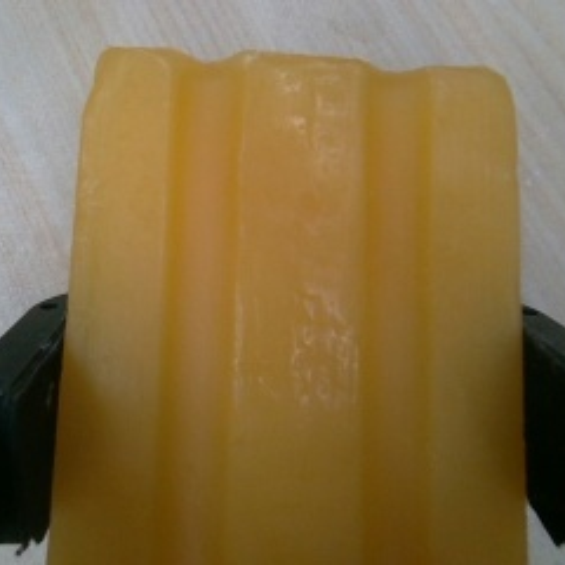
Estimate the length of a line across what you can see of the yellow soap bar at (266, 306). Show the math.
Physical size ~ 6.4 cm
Opposite edges: (69, 306), (519, 306)
Size in the image = 519 - 69 = 450 px
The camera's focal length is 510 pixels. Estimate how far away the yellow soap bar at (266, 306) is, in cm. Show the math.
Distance from the camera = focal length * physical size / size in the image = 510 * 6.4 / 450 = 7.3 cm
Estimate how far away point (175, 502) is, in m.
0.070
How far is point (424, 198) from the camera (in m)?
0.073
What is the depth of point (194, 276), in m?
0.072
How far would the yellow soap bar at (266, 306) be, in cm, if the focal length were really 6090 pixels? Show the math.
Distance from the camera = focal length * physical size / size in the image = 6090 * 6.4 / 450 = 86.6 cm
